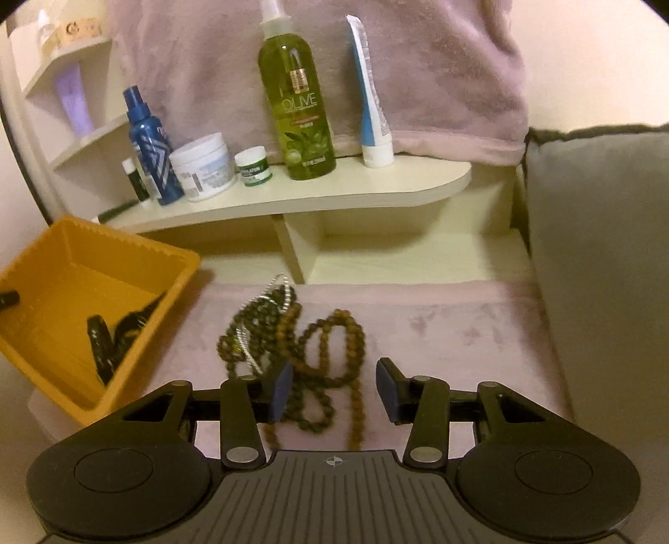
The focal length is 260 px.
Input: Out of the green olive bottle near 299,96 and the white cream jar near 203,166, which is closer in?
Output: The green olive bottle is closer.
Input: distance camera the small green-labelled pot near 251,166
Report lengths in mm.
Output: The small green-labelled pot near 251,166 sits about 251 millimetres away.
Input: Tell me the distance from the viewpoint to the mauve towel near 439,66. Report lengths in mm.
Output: Roughly 177 millimetres from the viewpoint.
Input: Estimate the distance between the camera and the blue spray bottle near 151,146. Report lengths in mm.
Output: Approximately 236 millimetres.
